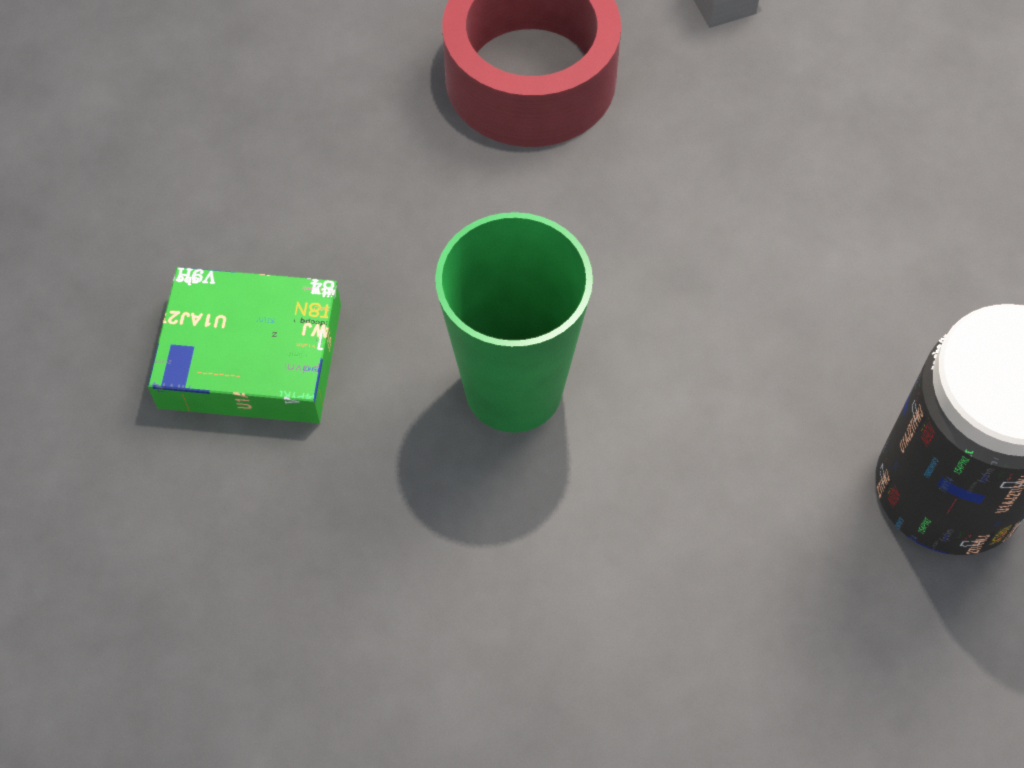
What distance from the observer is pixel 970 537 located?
75.3 cm

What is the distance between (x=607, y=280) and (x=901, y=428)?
0.196 m

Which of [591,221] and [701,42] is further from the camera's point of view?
[701,42]

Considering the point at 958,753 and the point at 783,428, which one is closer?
the point at 958,753

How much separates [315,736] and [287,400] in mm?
172

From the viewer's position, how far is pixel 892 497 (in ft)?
2.525

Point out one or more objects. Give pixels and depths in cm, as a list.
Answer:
- box (246, 345): 80.7 cm

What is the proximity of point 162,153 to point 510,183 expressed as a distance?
205 mm

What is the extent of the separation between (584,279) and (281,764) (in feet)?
0.895

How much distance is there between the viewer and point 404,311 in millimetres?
848

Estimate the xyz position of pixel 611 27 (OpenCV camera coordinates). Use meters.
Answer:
(0.057, -0.205, 0.881)

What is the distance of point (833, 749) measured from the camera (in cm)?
73.4

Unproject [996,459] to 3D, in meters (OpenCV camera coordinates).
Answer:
(0.216, 0.034, 0.683)

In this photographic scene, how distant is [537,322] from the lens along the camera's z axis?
2.649ft

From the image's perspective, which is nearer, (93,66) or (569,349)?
(569,349)

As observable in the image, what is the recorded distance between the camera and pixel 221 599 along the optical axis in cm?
77.0

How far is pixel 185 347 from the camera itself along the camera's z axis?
80.7 cm

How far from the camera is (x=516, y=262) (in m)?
0.770
